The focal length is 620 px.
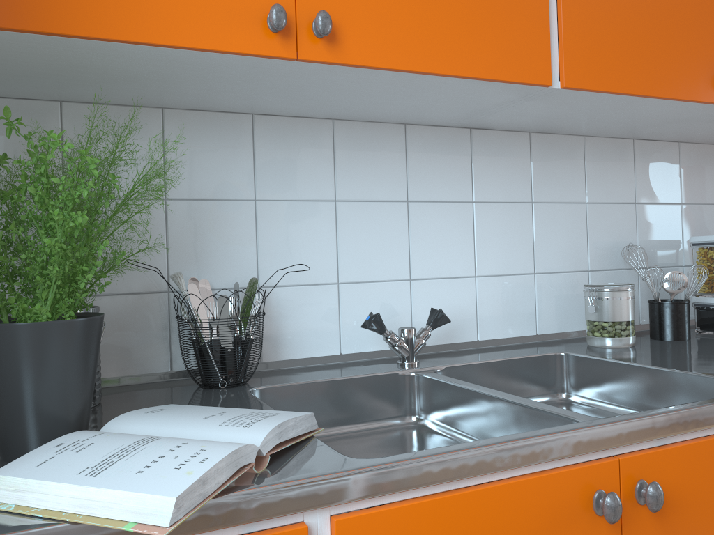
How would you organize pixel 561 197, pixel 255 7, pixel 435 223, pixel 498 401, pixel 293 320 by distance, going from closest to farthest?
1. pixel 255 7
2. pixel 498 401
3. pixel 293 320
4. pixel 435 223
5. pixel 561 197

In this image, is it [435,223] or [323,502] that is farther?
[435,223]

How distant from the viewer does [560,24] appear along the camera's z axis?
47.3 inches

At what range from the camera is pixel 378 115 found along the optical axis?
4.52 ft

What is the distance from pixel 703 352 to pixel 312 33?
107 cm

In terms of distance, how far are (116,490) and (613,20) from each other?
124 centimetres

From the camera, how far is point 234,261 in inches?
51.1

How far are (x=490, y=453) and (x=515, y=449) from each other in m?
0.04

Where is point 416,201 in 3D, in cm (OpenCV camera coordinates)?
(19, -14, 148)

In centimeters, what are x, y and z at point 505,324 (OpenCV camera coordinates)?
(43, 16, 158)

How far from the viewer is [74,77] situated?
1034mm

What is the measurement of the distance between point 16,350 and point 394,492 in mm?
458

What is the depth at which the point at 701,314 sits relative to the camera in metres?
1.65

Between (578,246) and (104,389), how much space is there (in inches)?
48.8

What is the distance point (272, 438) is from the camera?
706 mm

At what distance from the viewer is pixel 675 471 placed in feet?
2.82

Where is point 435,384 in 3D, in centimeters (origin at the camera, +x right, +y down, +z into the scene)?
(19, 24, 120)

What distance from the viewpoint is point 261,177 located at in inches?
52.2

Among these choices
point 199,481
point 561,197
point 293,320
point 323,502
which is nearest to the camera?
point 199,481

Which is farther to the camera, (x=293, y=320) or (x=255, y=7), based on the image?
(x=293, y=320)

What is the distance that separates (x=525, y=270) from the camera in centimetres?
160

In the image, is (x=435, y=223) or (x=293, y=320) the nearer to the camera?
(x=293, y=320)

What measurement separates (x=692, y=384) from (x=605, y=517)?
0.48 m
